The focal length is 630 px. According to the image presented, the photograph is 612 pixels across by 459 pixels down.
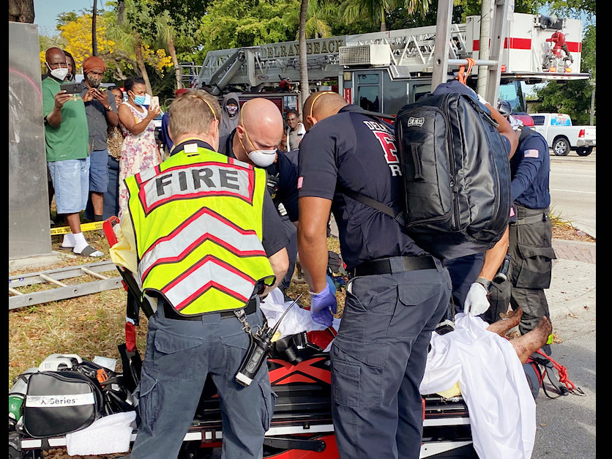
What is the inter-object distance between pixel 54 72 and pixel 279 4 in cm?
2943

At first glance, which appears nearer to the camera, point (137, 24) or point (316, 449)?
point (316, 449)

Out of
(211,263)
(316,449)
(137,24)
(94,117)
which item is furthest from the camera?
(137,24)

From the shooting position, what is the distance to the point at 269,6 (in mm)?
36490

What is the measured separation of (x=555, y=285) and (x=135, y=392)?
5489mm

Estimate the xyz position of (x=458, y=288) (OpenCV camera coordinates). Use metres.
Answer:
(1.00, 0.38, 4.14)

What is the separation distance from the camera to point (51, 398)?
2764 mm

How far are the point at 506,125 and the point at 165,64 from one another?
4210 centimetres

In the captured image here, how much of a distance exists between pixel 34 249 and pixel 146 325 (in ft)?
7.67

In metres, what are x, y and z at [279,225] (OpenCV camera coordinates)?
(-0.11, -0.01, 2.54)

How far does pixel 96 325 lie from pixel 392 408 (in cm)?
321

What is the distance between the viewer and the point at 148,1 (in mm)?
17761

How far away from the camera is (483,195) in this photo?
2482mm

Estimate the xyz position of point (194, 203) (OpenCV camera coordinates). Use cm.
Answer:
(-41, -9, 230)

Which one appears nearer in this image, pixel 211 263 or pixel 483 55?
pixel 211 263

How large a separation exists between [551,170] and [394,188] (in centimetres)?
1983

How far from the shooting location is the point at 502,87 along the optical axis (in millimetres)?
15186

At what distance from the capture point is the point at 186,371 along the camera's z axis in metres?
2.31

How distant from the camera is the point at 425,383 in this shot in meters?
3.01

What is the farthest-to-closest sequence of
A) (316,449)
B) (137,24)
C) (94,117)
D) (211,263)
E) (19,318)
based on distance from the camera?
(137,24) > (94,117) > (19,318) > (316,449) > (211,263)

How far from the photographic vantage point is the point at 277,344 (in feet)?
10.1

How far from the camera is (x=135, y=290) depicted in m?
2.79

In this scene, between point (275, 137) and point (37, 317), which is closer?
point (275, 137)
